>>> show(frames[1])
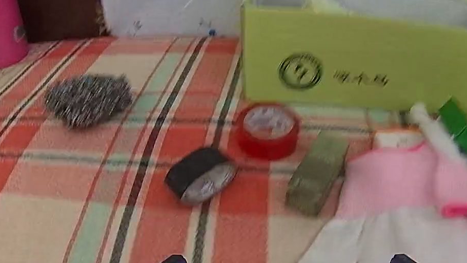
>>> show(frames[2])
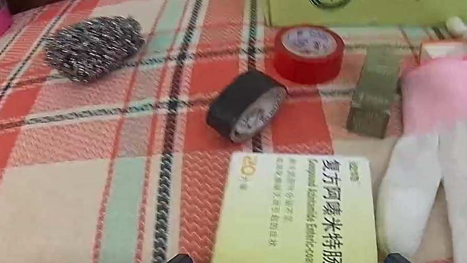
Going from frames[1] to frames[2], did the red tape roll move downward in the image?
no
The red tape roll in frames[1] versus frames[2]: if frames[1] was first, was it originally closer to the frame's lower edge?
yes
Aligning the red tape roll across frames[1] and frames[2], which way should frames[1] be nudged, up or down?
up
